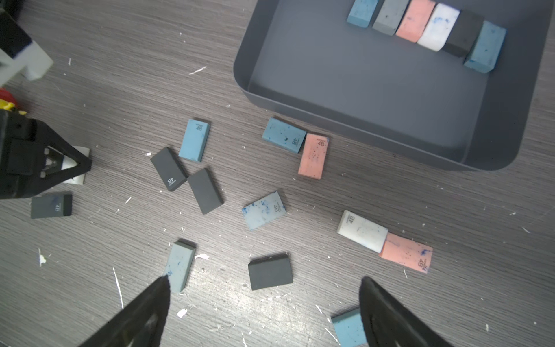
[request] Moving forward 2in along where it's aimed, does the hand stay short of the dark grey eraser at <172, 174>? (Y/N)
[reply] Y
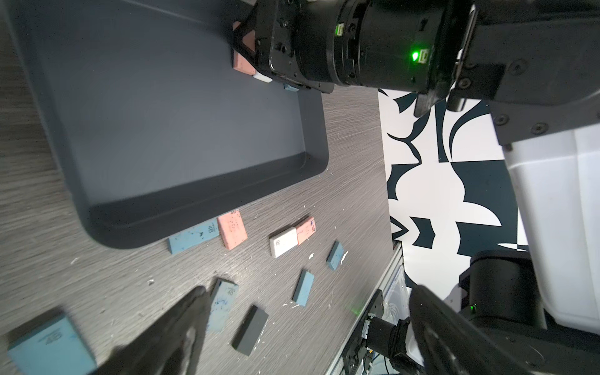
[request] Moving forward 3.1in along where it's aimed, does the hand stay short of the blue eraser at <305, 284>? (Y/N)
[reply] Y
